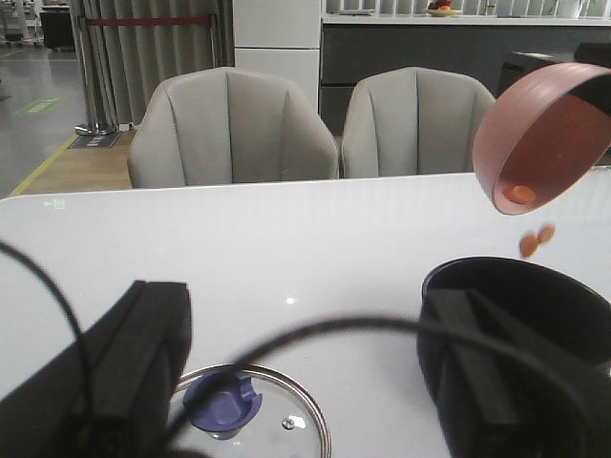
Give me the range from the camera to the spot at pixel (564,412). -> Roughly 3.4 in.
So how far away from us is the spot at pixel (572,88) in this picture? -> Estimated at 12.5 in.
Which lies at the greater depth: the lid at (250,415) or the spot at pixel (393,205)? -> The more distant is the spot at pixel (393,205).
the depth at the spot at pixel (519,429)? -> Somewhere near 3.5 in.
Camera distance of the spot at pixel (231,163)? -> Estimated at 45.6 in.
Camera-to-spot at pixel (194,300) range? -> I'd estimate 22.6 in.
